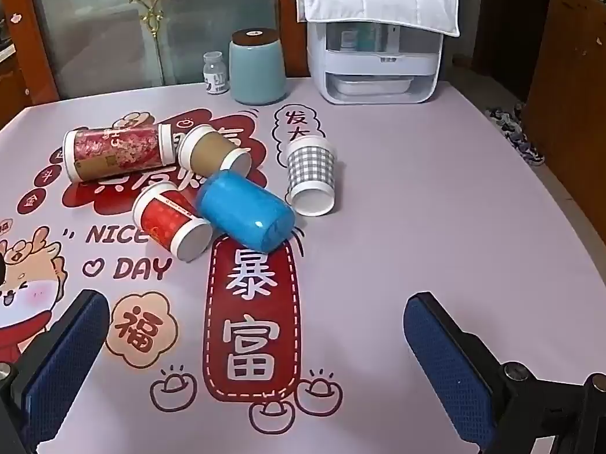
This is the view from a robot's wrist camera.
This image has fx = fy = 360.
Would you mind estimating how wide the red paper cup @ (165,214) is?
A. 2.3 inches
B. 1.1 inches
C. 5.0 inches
A. 2.3 inches
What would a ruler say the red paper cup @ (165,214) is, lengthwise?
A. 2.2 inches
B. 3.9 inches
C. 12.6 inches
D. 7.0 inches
B. 3.9 inches
